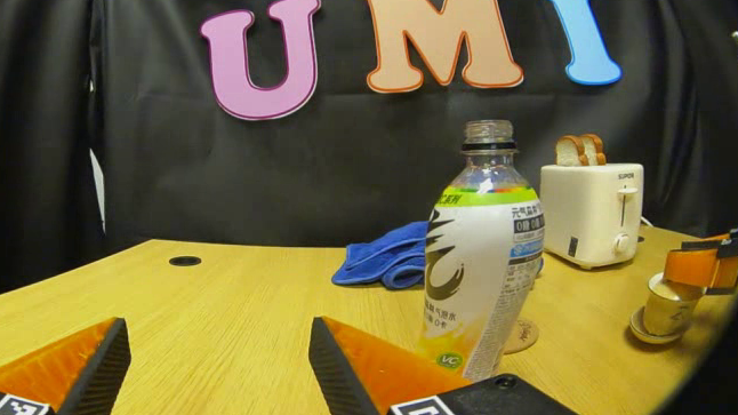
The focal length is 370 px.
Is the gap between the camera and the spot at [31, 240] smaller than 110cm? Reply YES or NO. YES
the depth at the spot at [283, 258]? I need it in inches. The spot at [283, 258] sits about 25.7in away.
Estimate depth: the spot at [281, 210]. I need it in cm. Approximately 80.4cm.
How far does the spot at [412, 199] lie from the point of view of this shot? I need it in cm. Depth: 81.7cm.
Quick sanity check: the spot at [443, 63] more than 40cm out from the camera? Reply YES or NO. YES
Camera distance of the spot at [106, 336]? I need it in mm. It's about 108mm away.
